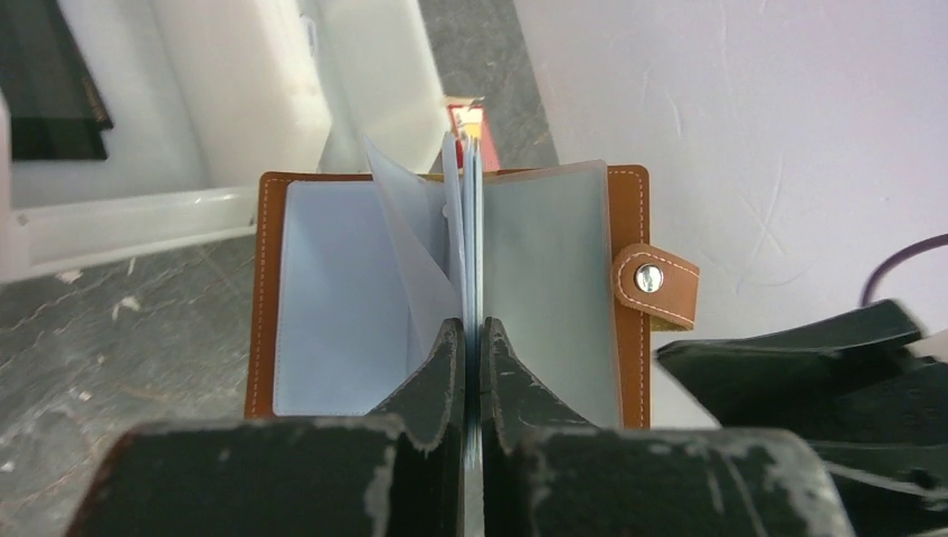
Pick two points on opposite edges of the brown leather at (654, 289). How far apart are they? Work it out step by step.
Actual size ≈ 2.3 cm
Edge pixels: (651, 315), (659, 249)
Size in the image = √((659 - 651)² + (315 - 249)²) = 66 px
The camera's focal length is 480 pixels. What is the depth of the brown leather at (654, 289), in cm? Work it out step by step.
Depth = focal length × actual size / size in the image = 480 × 2.3 / 66 = 16.7 cm
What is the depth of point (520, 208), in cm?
16.9
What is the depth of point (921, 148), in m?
0.537
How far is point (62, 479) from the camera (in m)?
0.189
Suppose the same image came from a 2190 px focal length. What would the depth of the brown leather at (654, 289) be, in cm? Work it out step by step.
Depth = focal length × actual size / size in the image = 2190 × 2.3 / 66 = 76.3 cm
